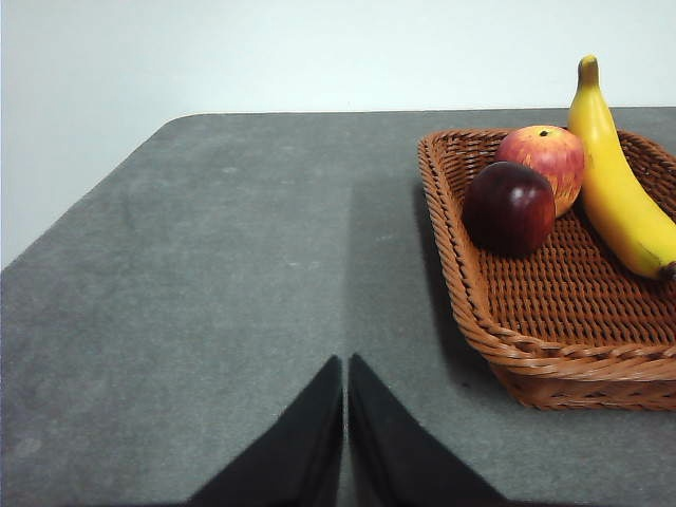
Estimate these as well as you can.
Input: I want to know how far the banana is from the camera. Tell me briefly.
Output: Roughly 14.1 inches.
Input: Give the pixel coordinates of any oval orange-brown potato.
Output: No oval orange-brown potato in view, so I can't say.
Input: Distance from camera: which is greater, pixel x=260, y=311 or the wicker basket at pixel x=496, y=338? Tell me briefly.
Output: Pixel x=260, y=311 lies farther out.
